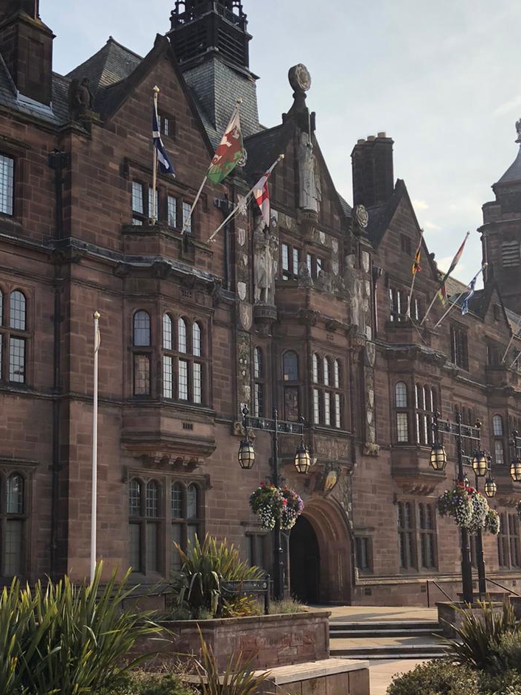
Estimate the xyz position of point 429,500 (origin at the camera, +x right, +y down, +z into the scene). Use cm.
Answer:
(692, 630, 3672)

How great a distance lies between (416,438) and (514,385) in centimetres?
1439

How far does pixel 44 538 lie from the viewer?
22.2 m

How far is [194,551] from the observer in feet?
56.5

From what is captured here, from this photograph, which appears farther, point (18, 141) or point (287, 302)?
point (287, 302)

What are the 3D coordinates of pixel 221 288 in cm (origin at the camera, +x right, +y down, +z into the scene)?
(-123, -182, 2840)

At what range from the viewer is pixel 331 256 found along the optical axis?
33.7 m

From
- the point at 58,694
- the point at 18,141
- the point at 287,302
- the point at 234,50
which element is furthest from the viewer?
the point at 234,50

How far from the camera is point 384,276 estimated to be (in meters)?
37.0

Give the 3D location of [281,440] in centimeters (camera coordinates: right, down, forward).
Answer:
(71, 310, 2989)

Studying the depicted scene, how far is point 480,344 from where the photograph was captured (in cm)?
4644

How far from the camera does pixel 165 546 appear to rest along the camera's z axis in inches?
967

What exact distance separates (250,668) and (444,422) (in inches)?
1047

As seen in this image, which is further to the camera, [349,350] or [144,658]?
[349,350]

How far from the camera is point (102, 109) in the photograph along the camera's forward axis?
27074 mm

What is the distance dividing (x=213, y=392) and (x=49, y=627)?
16273 mm

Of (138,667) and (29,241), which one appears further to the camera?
(29,241)

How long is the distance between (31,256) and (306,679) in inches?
562

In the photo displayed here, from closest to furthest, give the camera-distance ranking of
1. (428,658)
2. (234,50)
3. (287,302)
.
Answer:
(428,658), (287,302), (234,50)

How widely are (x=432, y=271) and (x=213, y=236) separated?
16.3 m

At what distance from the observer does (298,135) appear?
108ft

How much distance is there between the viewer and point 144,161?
26641 millimetres

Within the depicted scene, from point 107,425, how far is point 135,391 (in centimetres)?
140
